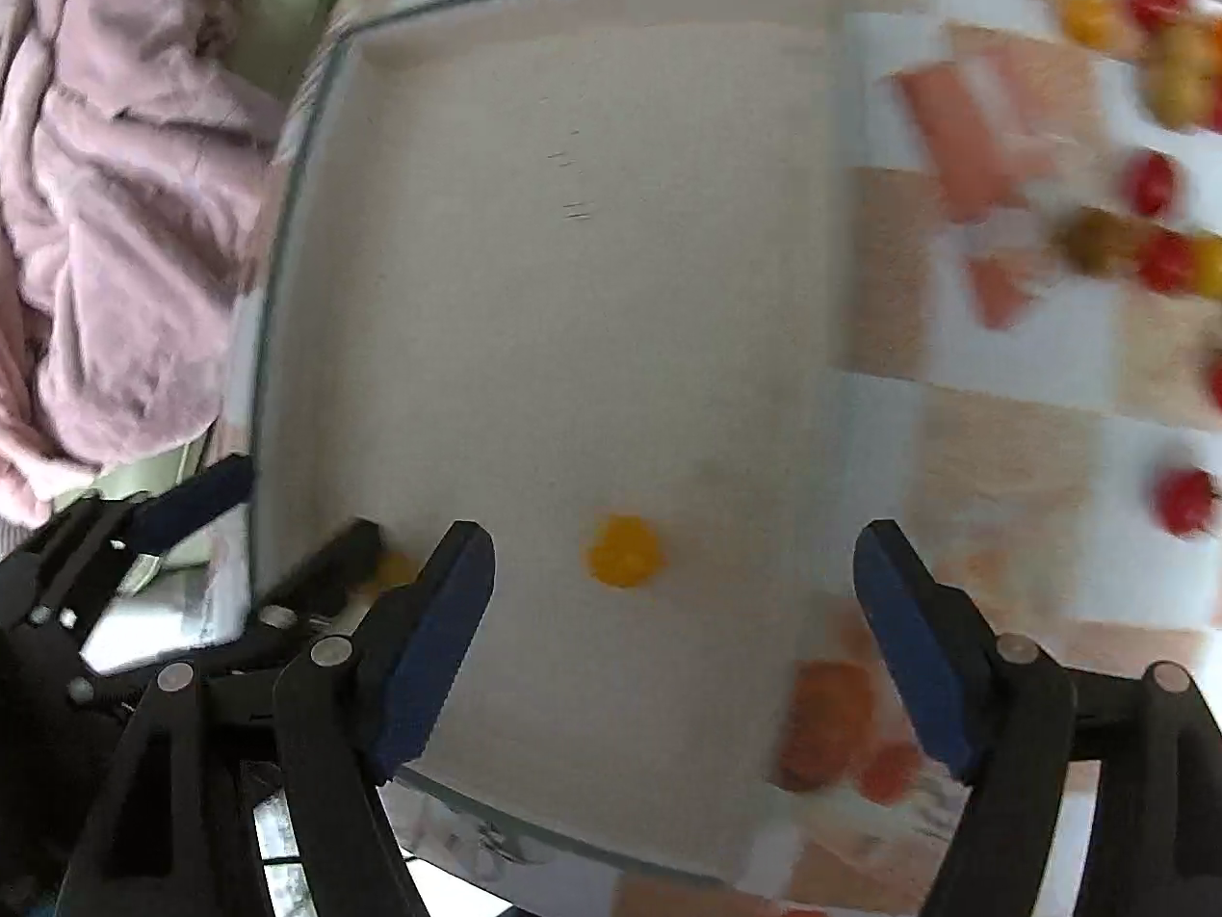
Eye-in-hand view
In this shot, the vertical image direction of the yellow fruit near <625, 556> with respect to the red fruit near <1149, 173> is down.
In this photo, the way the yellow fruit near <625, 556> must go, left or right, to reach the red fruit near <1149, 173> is right.
